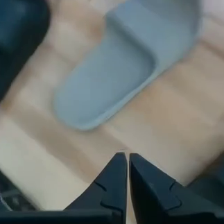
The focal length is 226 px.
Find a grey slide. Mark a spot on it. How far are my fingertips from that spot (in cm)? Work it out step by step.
Where the fingertips would meet: at (133, 163), depth ≈ 10.9 cm
Grey slide: at (129, 59), depth ≈ 30.7 cm
Forward = object depth - fingertip depth = 30.7 - 10.9 = 19.8 cm
Right of the fingertips ≈ 1.5 cm
Down from the fingertips ≈ -10.8 cm
Straight-line distance = √(forward² + right² + down²) = √(19.8² + 1.5² + (-10.8)²) = 22.6 cm
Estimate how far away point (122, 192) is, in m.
0.068
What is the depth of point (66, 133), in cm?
32.3
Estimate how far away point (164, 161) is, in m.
0.296
